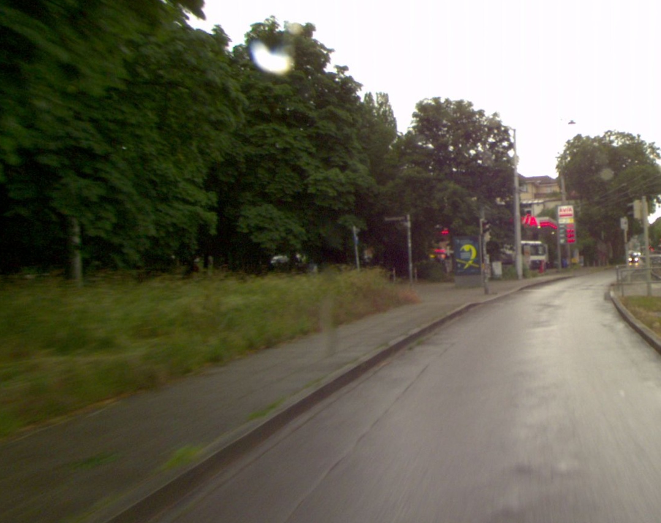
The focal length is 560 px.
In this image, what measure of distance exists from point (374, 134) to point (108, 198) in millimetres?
32970

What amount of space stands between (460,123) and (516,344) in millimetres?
33360

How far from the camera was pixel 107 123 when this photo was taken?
1770cm

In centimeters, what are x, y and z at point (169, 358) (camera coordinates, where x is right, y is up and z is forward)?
(-186, -122, 815)

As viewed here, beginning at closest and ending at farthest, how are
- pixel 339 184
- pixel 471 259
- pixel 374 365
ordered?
pixel 374 365 < pixel 471 259 < pixel 339 184

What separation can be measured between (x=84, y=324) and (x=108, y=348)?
0.47 meters

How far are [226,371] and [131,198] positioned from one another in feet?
36.0

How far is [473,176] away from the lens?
125ft

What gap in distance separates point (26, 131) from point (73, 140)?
32.2ft

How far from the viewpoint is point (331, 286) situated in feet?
45.8

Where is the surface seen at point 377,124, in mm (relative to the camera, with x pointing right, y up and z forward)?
(4312, 11693, 48506)

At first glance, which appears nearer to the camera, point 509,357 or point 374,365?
point 374,365

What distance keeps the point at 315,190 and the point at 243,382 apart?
29.0 metres

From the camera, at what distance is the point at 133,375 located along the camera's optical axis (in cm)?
743

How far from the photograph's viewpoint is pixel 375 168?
151ft

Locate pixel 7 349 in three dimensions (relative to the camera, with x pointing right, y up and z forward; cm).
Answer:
(-356, -103, 820)

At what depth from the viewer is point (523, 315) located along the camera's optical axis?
1492cm

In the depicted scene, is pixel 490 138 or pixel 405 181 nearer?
pixel 405 181

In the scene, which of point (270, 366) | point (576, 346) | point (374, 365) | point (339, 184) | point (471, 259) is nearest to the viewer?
point (374, 365)

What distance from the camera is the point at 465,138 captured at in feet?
122

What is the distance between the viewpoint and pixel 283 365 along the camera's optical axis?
8864 mm

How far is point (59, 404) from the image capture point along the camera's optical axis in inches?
259

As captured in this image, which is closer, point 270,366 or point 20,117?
point 20,117
